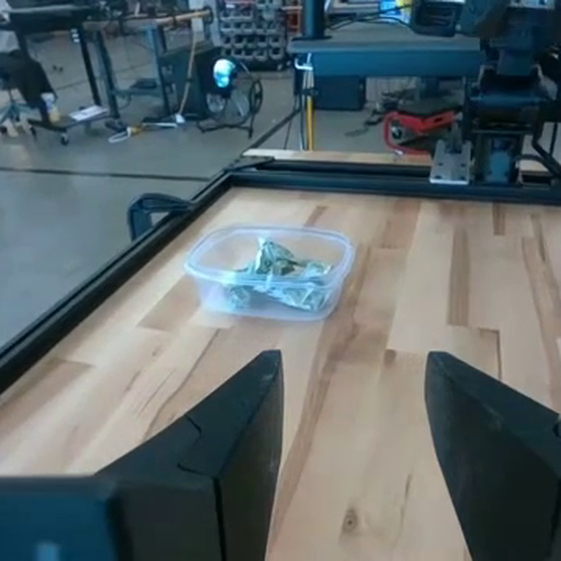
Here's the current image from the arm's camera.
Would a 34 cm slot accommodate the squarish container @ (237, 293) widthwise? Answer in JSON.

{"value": true}

